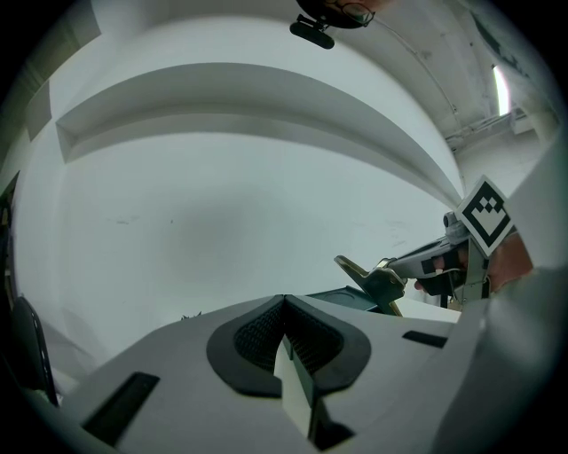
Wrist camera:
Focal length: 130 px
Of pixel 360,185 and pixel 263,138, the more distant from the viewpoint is pixel 360,185.
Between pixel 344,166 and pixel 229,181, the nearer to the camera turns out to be pixel 229,181.
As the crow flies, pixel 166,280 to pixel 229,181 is 330 mm.
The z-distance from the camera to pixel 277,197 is 394 mm.
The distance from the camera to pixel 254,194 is 375 mm.
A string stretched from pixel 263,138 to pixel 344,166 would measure 338 mm.
